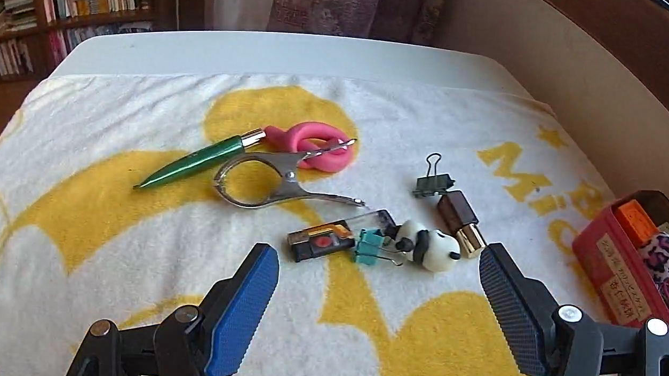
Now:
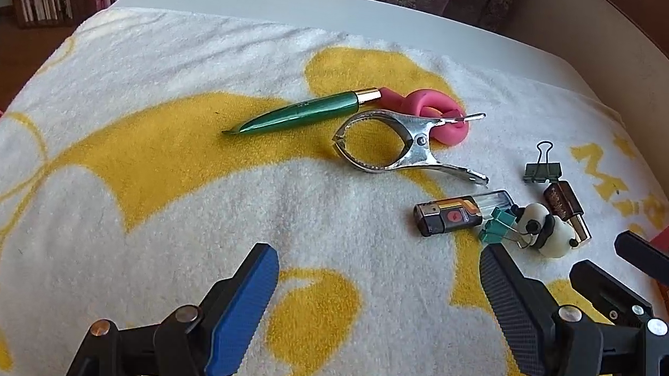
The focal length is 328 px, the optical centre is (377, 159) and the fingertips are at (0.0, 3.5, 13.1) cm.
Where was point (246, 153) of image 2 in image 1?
[151, 203]
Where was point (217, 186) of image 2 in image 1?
[129, 233]
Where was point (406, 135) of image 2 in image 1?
[276, 172]
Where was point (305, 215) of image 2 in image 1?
[193, 251]
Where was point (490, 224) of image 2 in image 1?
[359, 246]
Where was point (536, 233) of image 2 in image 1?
[410, 250]
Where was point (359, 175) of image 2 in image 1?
[241, 212]
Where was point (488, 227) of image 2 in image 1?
[358, 249]
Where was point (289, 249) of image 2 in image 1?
[179, 281]
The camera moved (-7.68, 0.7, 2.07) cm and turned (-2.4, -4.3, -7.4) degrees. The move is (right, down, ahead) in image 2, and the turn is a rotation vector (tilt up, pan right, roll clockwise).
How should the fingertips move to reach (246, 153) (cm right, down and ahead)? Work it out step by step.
Match in image 1: (151, 203)
Lens distortion: too large to triangulate
Depth by eye ≈ 20.2 cm
Right of the camera ≈ -8.6 cm
Down from the camera ≈ -0.4 cm
Offset = (right, down, depth) − fingertips = (-8.6, -0.4, 20.2) − (0.0, 3.5, 13.1) = (-8.6, -3.9, 7.1) cm
Is that point where the fingertips would close? no
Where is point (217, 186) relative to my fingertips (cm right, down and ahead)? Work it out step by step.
Match in image 1: (129, 233)
Lens distortion: too large to triangulate
Depth by eye ≈ 17.9 cm
Right of the camera ≈ -9.6 cm
Down from the camera ≈ 1.6 cm
Offset = (right, down, depth) − fingertips = (-9.6, 1.6, 17.9) − (0.0, 3.5, 13.1) = (-9.6, -1.9, 4.8) cm
Is that point where the fingertips would close? no
